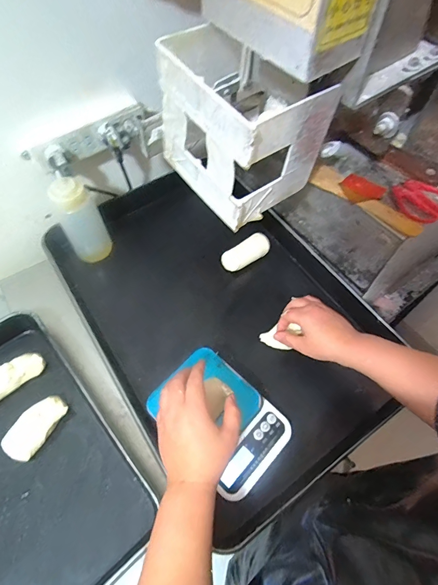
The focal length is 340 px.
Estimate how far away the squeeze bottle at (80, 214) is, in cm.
60.4
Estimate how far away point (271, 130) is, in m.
0.341
